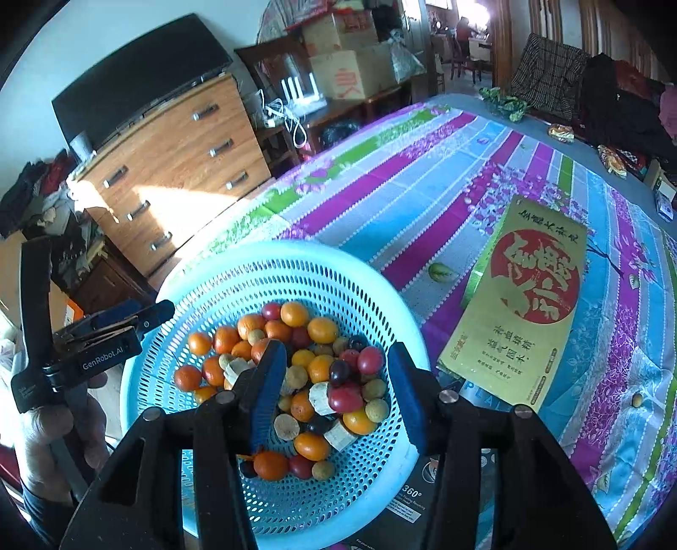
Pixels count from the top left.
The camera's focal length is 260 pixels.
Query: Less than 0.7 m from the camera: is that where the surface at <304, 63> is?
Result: No
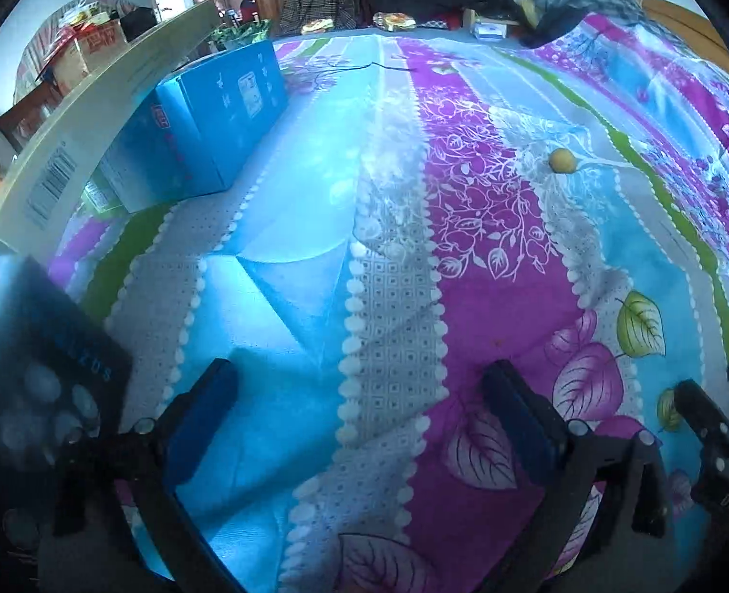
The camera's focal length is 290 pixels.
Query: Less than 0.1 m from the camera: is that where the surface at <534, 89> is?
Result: No
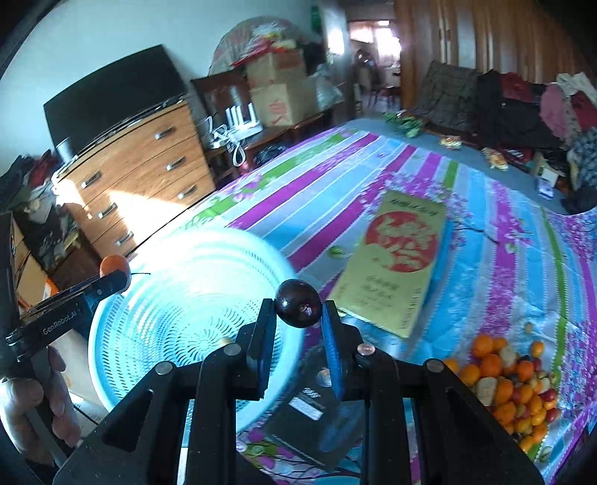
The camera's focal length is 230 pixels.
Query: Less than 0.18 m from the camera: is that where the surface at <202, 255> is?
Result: No
